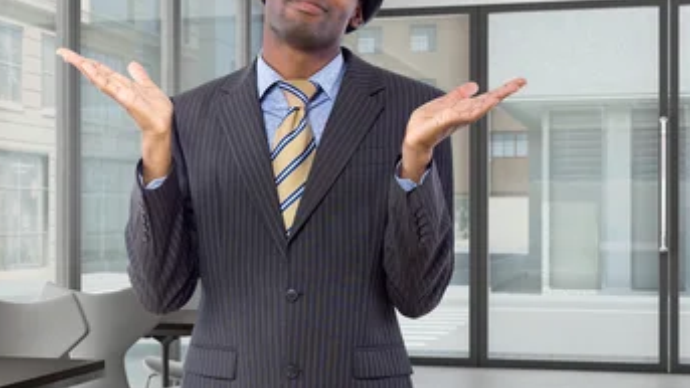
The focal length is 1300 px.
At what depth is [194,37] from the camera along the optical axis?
758 centimetres

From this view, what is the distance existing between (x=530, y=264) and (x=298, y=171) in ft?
25.4

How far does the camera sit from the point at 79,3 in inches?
234

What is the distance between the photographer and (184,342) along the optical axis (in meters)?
7.92

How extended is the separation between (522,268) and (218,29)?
2973 mm

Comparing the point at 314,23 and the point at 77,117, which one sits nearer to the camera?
the point at 314,23

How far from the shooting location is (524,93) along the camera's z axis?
9.51 meters

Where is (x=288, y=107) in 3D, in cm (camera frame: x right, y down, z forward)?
(-9, -13, 199)

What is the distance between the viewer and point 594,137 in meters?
9.41

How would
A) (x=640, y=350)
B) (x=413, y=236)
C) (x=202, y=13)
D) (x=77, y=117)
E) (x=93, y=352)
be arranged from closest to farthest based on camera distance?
(x=413, y=236)
(x=93, y=352)
(x=77, y=117)
(x=202, y=13)
(x=640, y=350)

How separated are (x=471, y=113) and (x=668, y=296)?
802 centimetres

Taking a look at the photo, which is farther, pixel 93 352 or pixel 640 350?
pixel 640 350

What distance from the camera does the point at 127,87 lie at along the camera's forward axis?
1.67 metres

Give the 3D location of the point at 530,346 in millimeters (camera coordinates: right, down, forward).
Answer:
(1343, 1113, 9546)

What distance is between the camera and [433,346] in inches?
384

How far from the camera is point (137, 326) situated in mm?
4766

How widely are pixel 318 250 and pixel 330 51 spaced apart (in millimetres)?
304

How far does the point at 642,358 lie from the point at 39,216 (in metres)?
5.18

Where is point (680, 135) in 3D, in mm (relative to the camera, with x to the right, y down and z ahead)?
(2348, -407, 9283)

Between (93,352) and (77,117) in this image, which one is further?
(77,117)

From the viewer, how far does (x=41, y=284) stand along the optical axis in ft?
18.7

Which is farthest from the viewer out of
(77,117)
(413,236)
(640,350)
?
(640,350)

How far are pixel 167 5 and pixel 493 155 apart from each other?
3.38 meters
